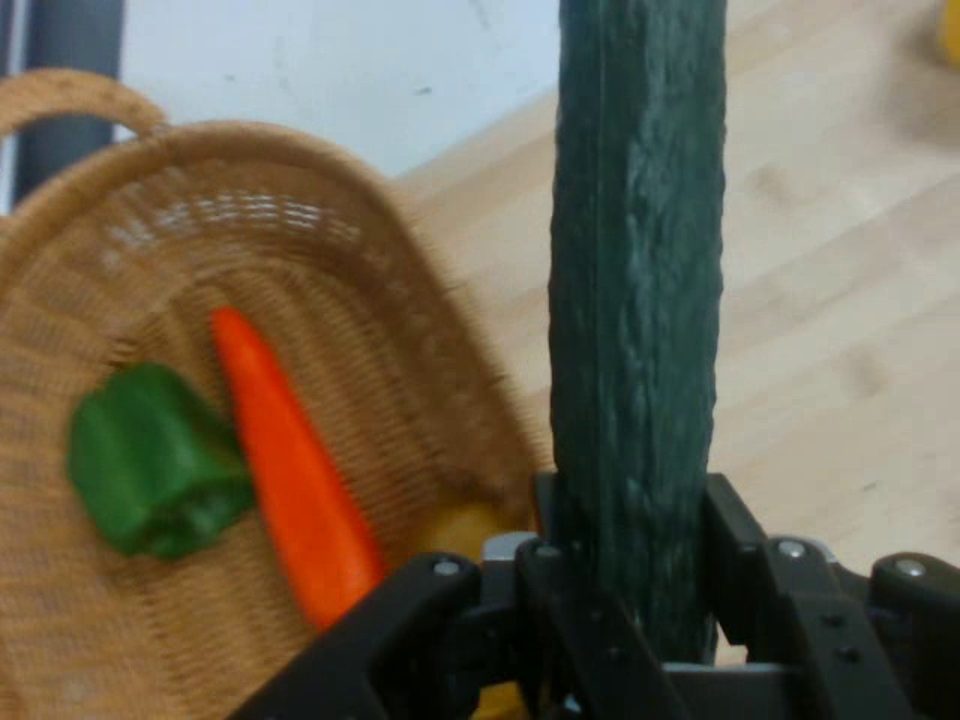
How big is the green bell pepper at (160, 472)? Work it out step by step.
Real span ≈ 8.6 cm
Edge pixels: (107, 383), (204, 545)
Apparent span = √((204 − 107)² + (545 − 383)²) = 189 px
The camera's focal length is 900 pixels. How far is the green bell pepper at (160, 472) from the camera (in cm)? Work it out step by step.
Depth = focal length × real span / apparent span = 900 × 8.6 / 189 = 41.0 cm
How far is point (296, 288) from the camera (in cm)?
46.5
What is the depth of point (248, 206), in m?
0.460
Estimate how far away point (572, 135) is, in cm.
15.4
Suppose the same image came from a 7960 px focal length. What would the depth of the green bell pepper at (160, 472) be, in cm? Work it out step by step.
Depth = focal length × real span / apparent span = 7960 × 8.6 / 189 = 362.2 cm
